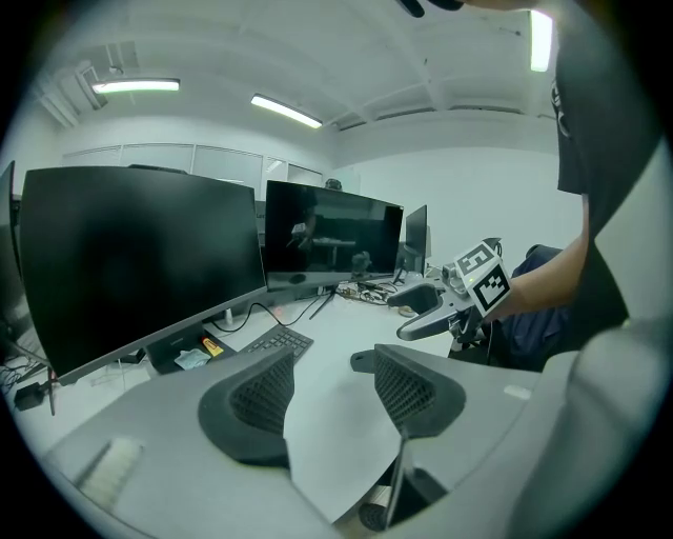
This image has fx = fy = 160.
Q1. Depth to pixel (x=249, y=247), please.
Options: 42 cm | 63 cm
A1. 42 cm

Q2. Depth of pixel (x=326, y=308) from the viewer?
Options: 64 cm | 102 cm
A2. 64 cm

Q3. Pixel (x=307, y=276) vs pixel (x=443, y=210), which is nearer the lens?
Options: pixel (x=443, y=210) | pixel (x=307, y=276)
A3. pixel (x=307, y=276)

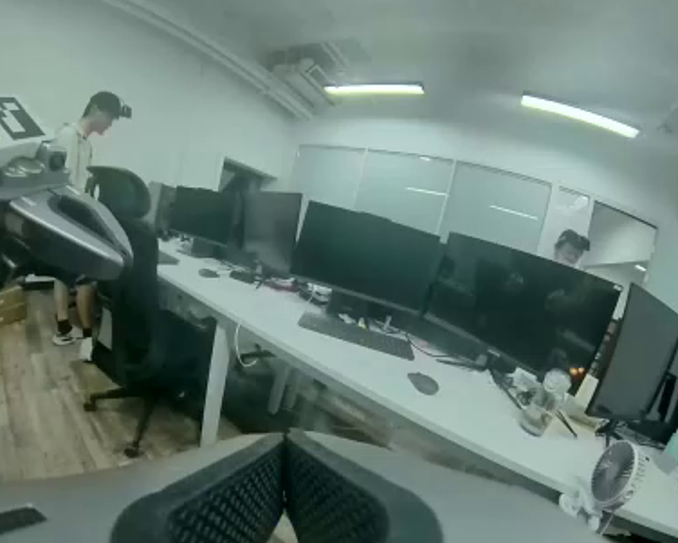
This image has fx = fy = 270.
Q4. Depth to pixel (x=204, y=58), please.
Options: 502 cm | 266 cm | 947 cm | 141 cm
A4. 266 cm

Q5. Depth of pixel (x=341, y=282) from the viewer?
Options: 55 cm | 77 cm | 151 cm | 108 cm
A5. 108 cm

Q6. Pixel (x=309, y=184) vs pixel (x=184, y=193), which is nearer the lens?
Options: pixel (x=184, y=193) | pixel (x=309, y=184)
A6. pixel (x=184, y=193)

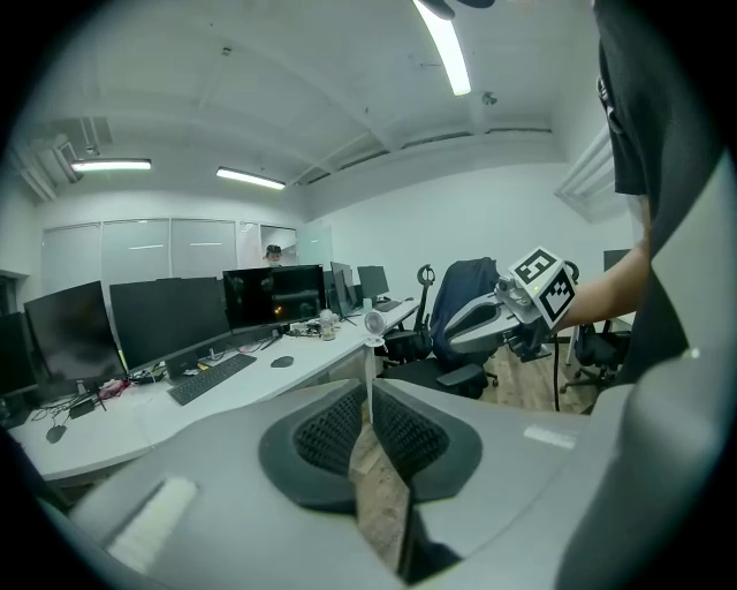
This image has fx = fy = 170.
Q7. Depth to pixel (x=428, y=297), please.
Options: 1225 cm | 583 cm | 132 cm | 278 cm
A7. 278 cm

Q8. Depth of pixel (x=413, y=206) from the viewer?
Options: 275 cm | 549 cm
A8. 275 cm

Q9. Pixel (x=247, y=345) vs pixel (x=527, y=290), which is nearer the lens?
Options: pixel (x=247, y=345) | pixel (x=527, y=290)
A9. pixel (x=527, y=290)

